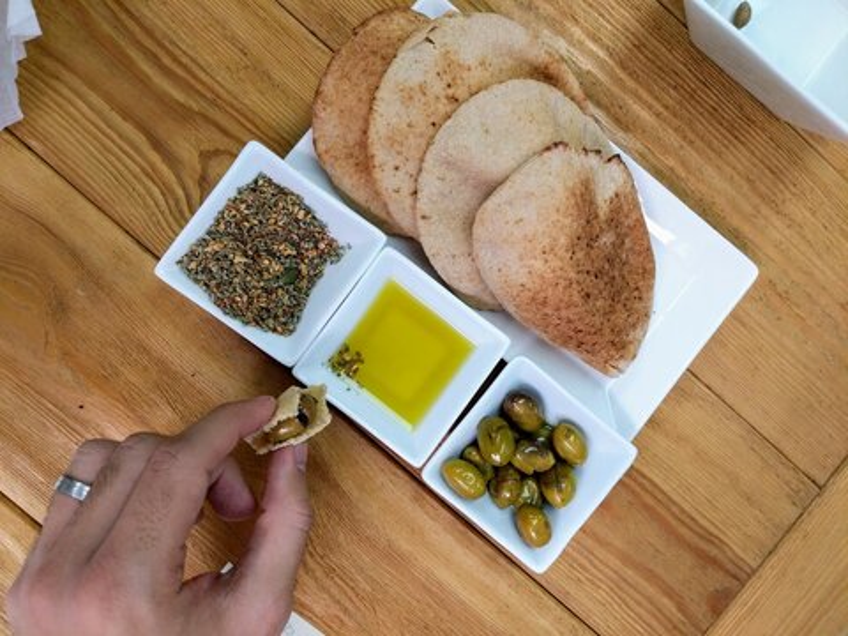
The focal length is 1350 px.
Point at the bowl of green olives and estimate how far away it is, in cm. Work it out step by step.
Location: (529, 465)
Edges: (513, 555), (545, 373)
Span in the image = sqrt((545 - 513)**2 + (555 - 373)**2) = 185 px
Physical span ~ 9.7 cm
Distance = focal length * physical span / span in the image = 1350 * 9.7 / 185 = 70.8 cm
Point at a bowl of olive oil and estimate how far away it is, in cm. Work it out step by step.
Location: (403, 357)
Edges: (384, 249), (421, 465)
Span in the image = sqrt((421 - 384)**2 + (465 - 249)**2) = 219 px
Physical span ~ 11.6 cm
Distance = focal length * physical span / span in the image = 1350 * 11.6 / 219 = 71.5 cm
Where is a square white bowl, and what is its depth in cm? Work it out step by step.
Location: (331, 278)
Edges: (198, 211), (352, 287)
Span in the image = sqrt((352 - 198)**2 + (287 - 211)**2) = 172 px
Physical span ~ 9.0 cm
Distance = focal length * physical span / span in the image = 1350 * 9.0 / 172 = 70.6 cm
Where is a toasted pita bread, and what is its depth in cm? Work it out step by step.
Location: (571, 255)
Edges: (530, 159), (619, 371)
Span in the image = sqrt((619 - 530)**2 + (371 - 159)**2) = 230 px
Physical span ~ 11.8 cm
Distance = focal length * physical span / span in the image = 1350 * 11.8 / 230 = 69.3 cm
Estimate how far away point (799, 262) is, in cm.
77.0
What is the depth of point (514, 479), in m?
0.713
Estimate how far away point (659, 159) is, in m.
0.766
